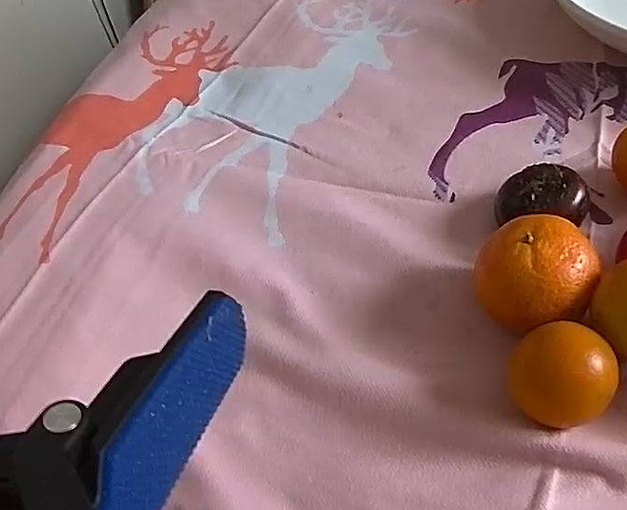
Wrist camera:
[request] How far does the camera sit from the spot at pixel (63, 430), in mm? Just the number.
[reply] 79
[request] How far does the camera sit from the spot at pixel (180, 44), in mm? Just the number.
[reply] 422
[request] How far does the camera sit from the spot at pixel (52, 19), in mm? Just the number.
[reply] 1265
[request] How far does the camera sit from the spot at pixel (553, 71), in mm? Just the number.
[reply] 312
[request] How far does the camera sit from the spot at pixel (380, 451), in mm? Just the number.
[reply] 194
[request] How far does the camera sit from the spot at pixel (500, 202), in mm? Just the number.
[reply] 240
